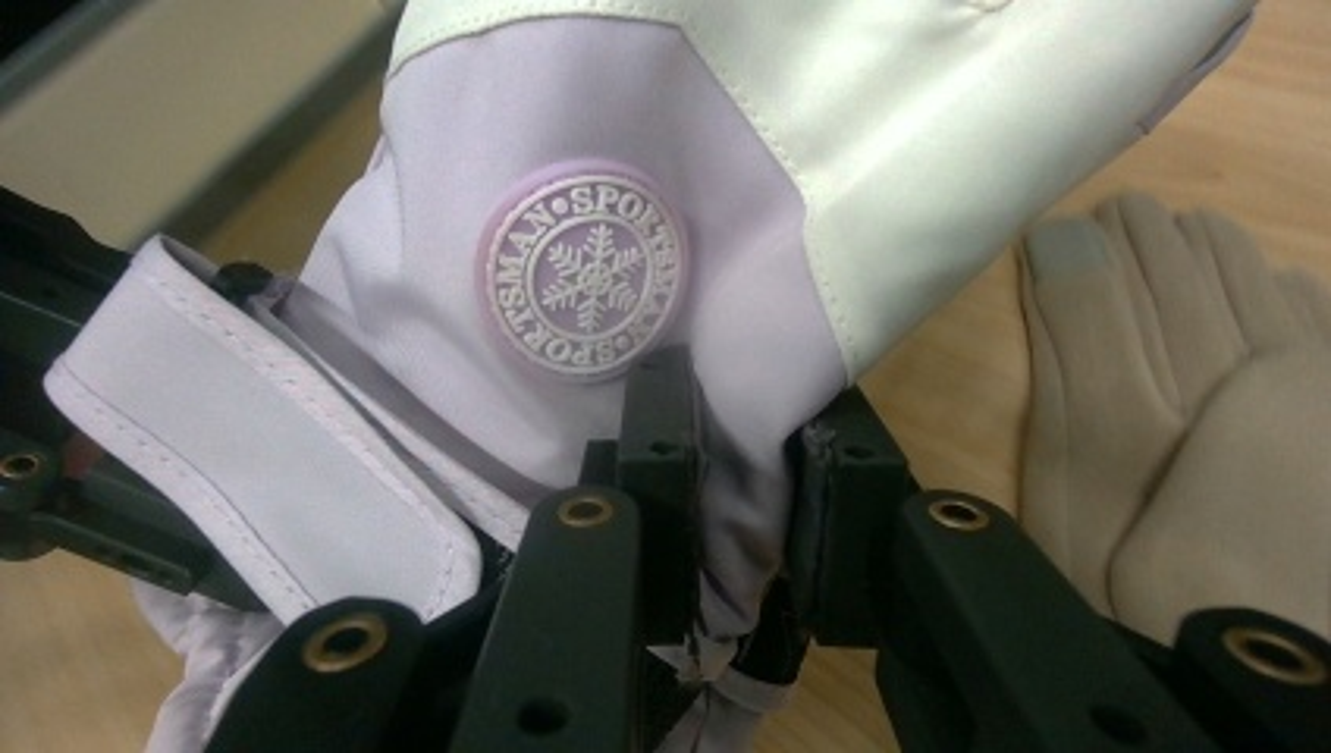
check: width of the round snowflake badge at (582, 271) < 1 cm?

Nope.

